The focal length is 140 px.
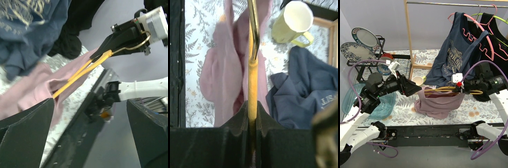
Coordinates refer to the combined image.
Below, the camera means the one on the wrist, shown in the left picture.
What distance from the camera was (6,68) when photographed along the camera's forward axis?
41.3 cm

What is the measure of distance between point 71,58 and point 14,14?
0.295 metres

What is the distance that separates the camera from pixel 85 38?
789mm

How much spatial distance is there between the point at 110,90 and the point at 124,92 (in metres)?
0.059

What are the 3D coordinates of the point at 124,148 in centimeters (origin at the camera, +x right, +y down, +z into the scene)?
(19.3, 30.9, 63.8)

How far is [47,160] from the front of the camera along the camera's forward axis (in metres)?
0.422

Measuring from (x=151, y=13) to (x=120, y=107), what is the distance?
0.597 m

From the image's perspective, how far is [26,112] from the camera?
10.2 centimetres

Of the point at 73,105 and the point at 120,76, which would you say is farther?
the point at 120,76

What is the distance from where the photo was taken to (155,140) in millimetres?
80

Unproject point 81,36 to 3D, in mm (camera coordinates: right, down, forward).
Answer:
(-16, -272, 791)

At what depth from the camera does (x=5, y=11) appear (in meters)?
0.432

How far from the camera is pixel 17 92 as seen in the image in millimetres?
453

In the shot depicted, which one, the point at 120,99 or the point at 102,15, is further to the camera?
the point at 102,15

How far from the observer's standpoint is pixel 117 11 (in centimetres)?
64.0

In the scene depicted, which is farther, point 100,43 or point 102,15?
point 100,43

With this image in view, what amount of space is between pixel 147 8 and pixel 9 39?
0.383m
